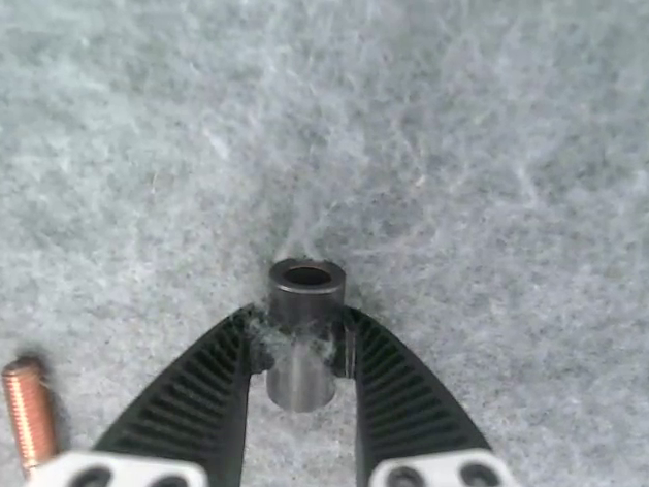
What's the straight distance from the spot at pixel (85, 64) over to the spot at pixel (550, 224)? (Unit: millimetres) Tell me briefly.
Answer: Straight line: 110mm.
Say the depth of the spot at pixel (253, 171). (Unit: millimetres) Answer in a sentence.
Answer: That's 108mm.
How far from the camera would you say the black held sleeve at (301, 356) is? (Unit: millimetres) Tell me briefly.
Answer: Maybe 103mm.
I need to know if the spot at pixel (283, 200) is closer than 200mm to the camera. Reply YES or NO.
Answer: YES
